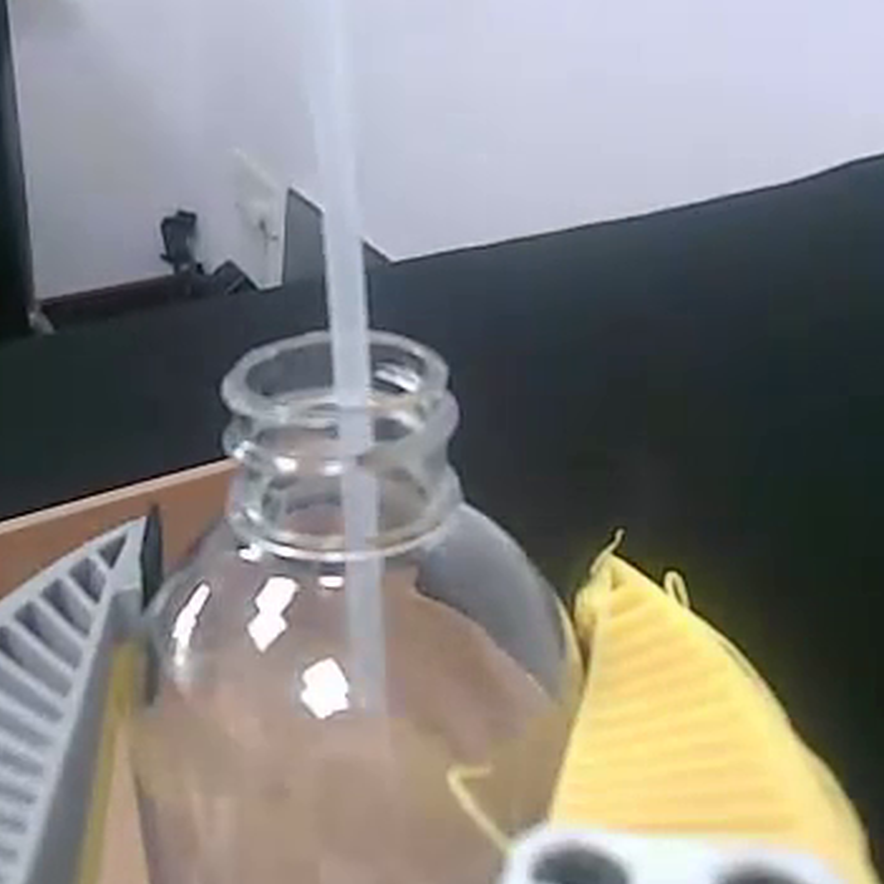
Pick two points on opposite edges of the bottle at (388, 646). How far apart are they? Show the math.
Physical span ≈ 4.3 cm
Opposite edges: (144, 646), (575, 646)
Span in the image = 575 − 144 = 431 px
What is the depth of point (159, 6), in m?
1.751
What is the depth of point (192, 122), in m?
1.839
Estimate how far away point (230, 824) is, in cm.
10.6
